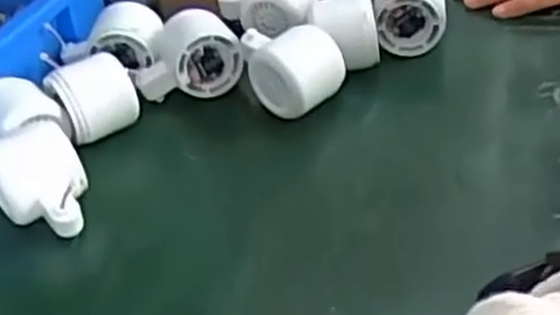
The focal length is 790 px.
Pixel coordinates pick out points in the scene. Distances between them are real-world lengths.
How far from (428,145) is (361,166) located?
57 millimetres

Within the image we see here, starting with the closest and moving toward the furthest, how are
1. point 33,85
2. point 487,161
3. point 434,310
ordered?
point 434,310
point 487,161
point 33,85

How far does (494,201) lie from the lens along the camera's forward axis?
1.619 feet

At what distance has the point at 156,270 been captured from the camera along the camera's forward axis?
19.15 inches

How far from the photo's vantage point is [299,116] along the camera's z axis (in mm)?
601

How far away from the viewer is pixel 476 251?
46.5 centimetres

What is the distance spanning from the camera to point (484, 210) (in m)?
0.489

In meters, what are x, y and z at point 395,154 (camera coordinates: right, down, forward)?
(0.080, -0.002, 0.542)

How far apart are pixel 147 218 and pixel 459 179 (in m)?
0.212

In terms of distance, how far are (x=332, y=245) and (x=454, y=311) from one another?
8.1 centimetres

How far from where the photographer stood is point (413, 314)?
0.444m

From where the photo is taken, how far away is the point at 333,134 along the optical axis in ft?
1.872

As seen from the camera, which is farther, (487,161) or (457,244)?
(487,161)

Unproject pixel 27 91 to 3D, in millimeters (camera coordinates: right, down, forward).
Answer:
(-184, -48, 594)

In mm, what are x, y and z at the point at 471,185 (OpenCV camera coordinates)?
(126, 18, 511)

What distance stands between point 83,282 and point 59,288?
1.6cm

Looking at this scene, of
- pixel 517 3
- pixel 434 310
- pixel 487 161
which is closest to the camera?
pixel 434 310

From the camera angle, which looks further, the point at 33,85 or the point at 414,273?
the point at 33,85

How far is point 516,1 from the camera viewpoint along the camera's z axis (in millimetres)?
678

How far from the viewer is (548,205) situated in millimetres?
485

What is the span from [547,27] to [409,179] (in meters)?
0.235

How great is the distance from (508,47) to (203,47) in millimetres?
249

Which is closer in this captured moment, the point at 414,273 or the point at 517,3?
the point at 414,273
